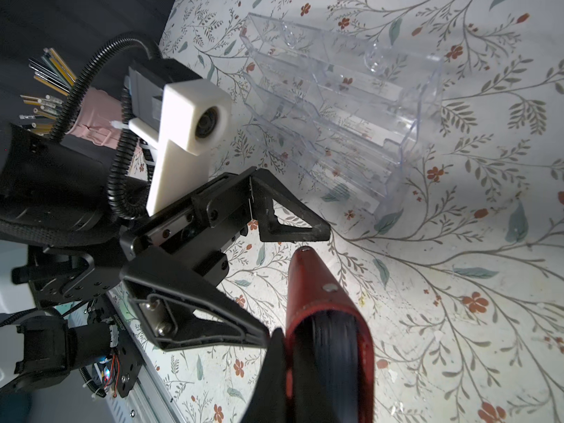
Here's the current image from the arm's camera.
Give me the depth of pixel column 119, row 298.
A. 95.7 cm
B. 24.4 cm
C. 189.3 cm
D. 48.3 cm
D.

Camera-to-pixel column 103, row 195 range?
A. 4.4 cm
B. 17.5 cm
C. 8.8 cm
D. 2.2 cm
B.

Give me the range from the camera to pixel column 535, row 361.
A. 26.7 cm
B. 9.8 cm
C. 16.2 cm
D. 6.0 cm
C.

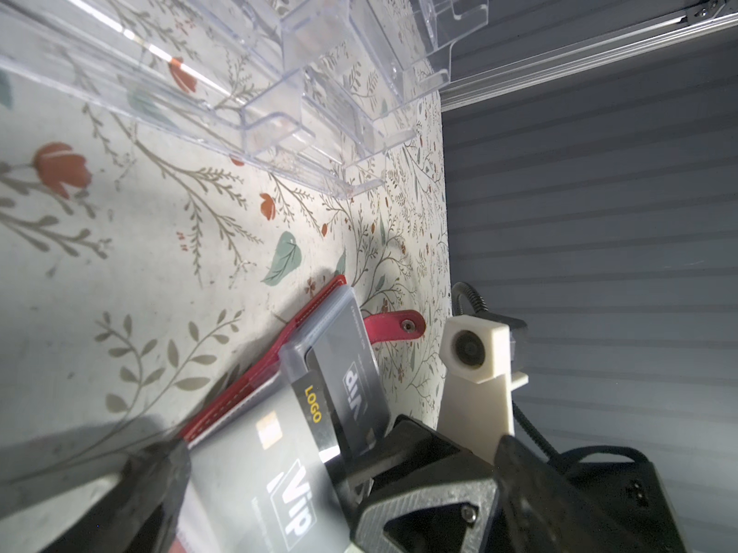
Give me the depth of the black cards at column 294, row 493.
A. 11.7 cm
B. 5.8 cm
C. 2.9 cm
A.

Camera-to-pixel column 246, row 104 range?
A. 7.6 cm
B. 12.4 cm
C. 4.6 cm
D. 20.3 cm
B.

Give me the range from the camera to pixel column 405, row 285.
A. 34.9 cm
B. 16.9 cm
A.

